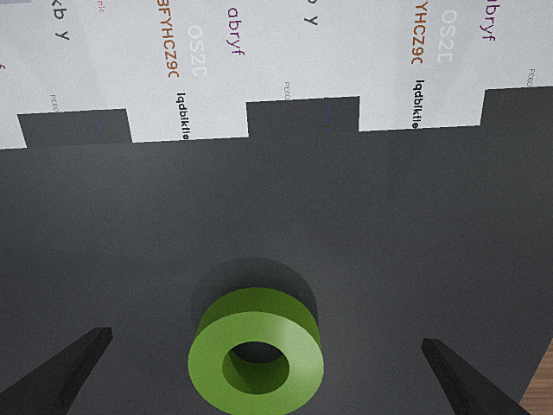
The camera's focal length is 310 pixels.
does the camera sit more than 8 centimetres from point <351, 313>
Yes.
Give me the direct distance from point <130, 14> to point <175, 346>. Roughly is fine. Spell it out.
Sixteen centimetres.
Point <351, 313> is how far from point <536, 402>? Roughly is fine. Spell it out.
Twelve centimetres.
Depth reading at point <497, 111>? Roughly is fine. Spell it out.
Thirteen centimetres.
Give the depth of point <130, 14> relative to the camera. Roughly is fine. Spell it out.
Twelve centimetres.
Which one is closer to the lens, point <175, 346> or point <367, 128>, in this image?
Point <367, 128>.
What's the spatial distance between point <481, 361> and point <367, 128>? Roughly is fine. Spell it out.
Fourteen centimetres.
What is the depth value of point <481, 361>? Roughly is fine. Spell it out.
Seventeen centimetres.
